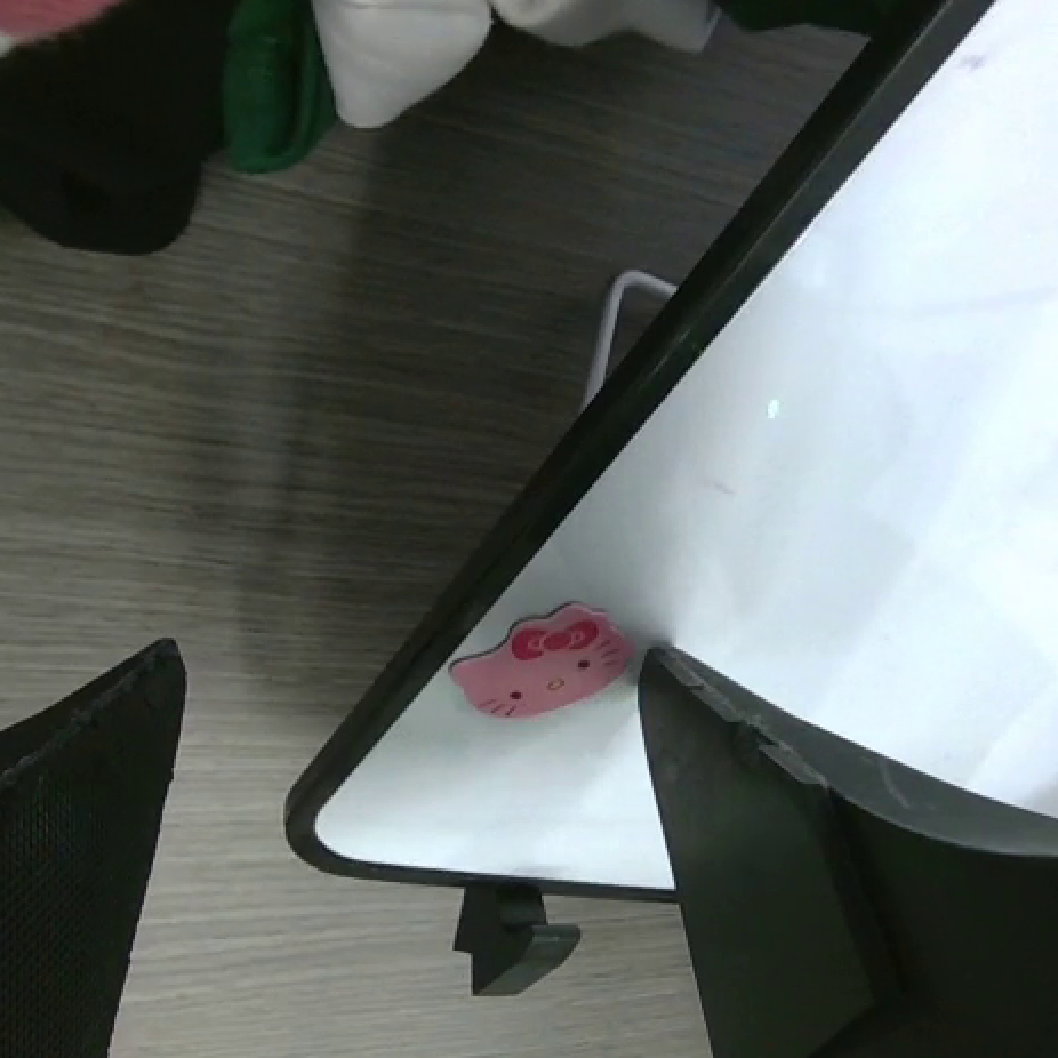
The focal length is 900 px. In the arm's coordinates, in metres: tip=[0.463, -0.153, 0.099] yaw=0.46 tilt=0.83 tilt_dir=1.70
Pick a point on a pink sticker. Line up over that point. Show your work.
Pink sticker: at (556, 661)
Going straight down, the gripper lands at: (418, 662)
Error right in the picture ≈ 0.021 m
Error up in the picture ≈ 0.001 m
Picture right, in the arm's axes = (cos(yaw), sin(yaw)) = (cos(0.46), sin(0.46)) = (0.896, 0.444)
Picture up, in the arm's axes = (-sin(yaw), cos(yaw)) = (-0.444, 0.896)
Move = error right * picture right + error up * picture up = 0.021 * (0.896, 0.444) + 0.001 * (-0.444, 0.896) = (0.018, 0.010) m
New position = tip + move = (0.463, -0.153) + (0.018, 0.010) = (0.481, -0.143) m
Distance to move = sqrt(0.018^2 + 0.010^2) = 0.021 m
Lined up to begin with (within 0.02 m)? 0.021 >= 0.02, so no
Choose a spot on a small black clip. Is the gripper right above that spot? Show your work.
Small black clip: at (506, 931)
Going straight down, the gripper lands at: (418, 662)
Error right in the picture ≈ 0.029 m
Error up in the picture ≈ -0.067 m
Picture right, in the arm's axes = (cos(yaw), sin(yaw)) = (cos(0.46), sin(0.46)) = (0.896, 0.444)
Picture up, in the arm's axes = (-sin(yaw), cos(yaw)) = (-0.444, 0.896)
Move = error right * picture right + error up * picture up = 0.029 * (0.896, 0.444) + (-0.067) * (-0.444, 0.896) = (0.056, -0.047) m
New position = tip + move = (0.463, -0.153) + (0.056, -0.047) = (0.519, -0.200) m
Distance to move = sqrt(0.056^2 + (-0.047)^2) = 0.073 m
Lined up (within 0.02 m)? 0.073 >= 0.02, so no
